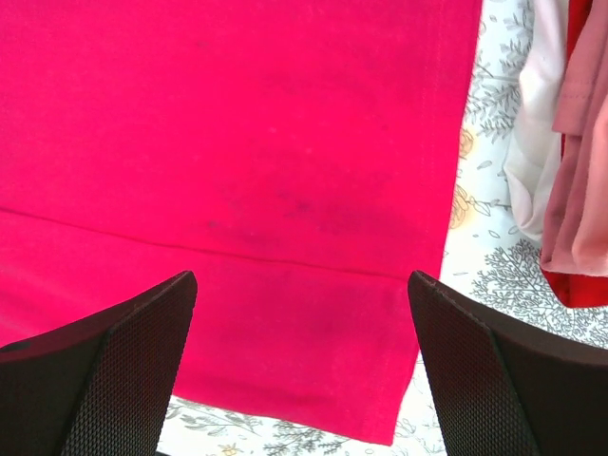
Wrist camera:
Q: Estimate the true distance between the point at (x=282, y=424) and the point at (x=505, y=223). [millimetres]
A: ~208 mm.
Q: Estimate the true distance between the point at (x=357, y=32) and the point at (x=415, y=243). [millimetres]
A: ~131 mm.
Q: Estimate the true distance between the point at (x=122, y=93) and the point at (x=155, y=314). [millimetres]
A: ~180 mm.
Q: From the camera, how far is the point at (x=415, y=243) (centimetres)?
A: ~23.7 cm.
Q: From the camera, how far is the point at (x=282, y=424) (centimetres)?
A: ~27.3 cm.
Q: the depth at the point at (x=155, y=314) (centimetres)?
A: ~10.9 cm.
